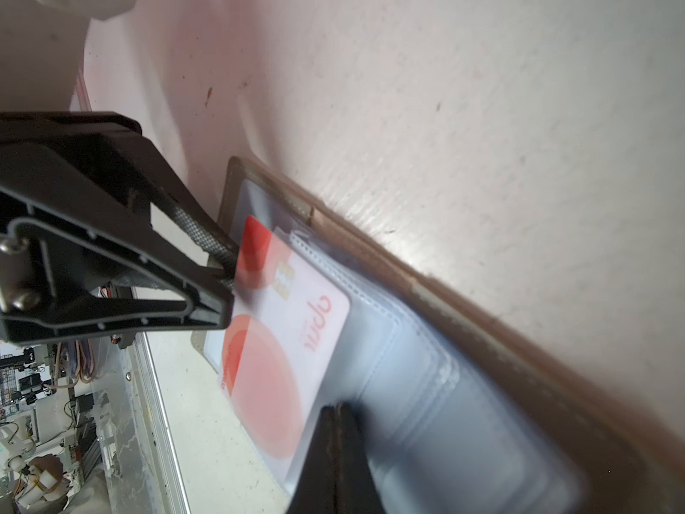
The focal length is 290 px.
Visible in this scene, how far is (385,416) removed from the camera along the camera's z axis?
8.0 cm

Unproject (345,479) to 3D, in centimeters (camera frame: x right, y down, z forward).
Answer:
(0.1, 4.6, 6.4)

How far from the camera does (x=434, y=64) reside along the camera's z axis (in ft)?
0.221

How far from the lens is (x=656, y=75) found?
4.6cm

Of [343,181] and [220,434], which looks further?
[220,434]

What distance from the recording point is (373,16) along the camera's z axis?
0.251ft

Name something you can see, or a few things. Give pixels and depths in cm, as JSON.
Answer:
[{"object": "translucent sleeves", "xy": [409, 369], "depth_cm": 7.4}, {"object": "pale card", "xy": [293, 339], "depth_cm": 9.9}]

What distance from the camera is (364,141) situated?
0.083 meters

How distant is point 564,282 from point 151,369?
331mm

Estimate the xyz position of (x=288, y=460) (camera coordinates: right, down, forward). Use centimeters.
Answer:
(-2.1, 7.2, 10.9)

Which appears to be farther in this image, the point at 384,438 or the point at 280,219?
the point at 280,219

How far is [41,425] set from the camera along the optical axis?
74.0 centimetres

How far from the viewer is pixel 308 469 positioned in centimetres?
6.8

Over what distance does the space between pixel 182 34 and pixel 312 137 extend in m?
0.130

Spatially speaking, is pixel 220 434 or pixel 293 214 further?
pixel 220 434

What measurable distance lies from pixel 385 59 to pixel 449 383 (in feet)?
0.254

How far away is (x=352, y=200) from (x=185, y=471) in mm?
271

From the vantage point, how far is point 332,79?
0.088 meters
